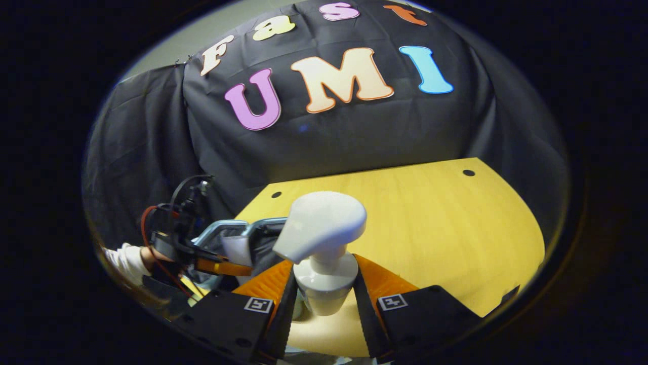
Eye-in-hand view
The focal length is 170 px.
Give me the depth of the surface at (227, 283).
about 27.6 centimeters
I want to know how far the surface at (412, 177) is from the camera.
about 56.7 centimeters
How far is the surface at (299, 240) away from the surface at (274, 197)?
about 72.3 centimeters
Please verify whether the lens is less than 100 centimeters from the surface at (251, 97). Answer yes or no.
yes
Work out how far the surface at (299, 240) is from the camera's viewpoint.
about 7.0 centimeters
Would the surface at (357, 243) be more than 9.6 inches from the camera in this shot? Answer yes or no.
yes
